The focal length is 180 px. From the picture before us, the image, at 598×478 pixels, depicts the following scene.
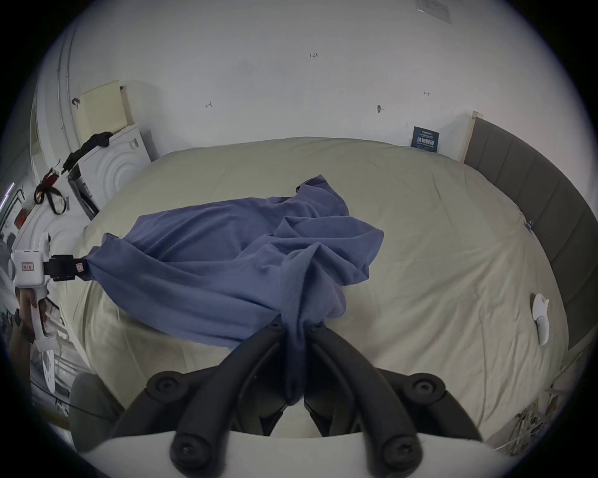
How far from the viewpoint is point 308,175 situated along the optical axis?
0.49 metres

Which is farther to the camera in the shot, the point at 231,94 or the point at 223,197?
the point at 231,94

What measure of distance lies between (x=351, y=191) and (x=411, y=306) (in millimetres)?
303

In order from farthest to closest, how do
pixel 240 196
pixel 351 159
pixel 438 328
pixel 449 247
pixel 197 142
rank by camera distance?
pixel 197 142
pixel 351 159
pixel 240 196
pixel 449 247
pixel 438 328

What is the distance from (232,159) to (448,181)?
32.99 inches

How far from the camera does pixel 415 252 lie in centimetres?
28.2

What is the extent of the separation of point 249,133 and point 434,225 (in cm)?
101.9

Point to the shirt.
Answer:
[227,258]

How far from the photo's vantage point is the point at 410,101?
2.036ft

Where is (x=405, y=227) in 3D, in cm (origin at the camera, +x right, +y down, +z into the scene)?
(22.0, -2.5, 32.5)

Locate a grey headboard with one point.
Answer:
(533,200)

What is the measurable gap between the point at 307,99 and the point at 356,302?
3.140ft

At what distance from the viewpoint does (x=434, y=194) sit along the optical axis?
1.342 ft

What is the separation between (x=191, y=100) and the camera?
0.75 m

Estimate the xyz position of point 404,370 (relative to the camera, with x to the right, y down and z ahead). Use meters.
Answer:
(0.134, 0.167, 0.159)

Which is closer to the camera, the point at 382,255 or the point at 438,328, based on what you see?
the point at 438,328

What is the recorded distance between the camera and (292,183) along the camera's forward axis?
1.514 feet

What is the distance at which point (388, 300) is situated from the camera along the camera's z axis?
0.23 meters

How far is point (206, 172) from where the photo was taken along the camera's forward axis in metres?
0.58
